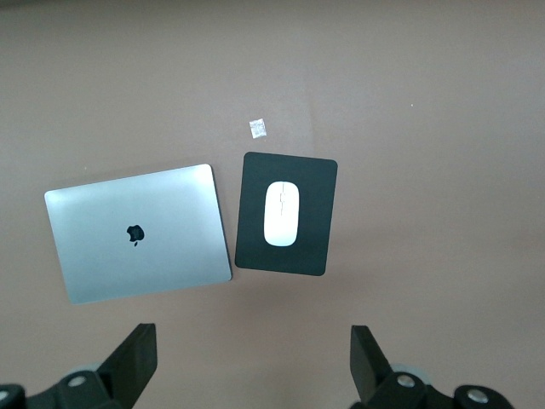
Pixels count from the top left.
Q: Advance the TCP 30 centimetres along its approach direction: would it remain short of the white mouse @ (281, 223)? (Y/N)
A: Y
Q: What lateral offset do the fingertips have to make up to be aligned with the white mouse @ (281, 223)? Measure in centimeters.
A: 2.1 to the right
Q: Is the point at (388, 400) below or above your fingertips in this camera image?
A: below
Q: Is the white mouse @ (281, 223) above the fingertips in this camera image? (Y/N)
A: Y
